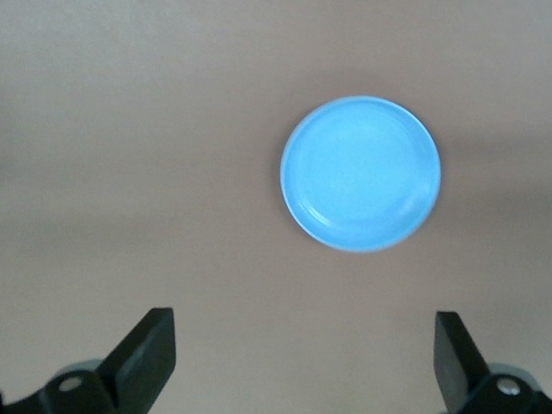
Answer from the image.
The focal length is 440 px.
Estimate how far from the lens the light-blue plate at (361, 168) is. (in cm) 56.6
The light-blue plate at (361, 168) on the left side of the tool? No.
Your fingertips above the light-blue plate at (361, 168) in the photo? No.
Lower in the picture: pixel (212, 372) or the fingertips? Pixel (212, 372).
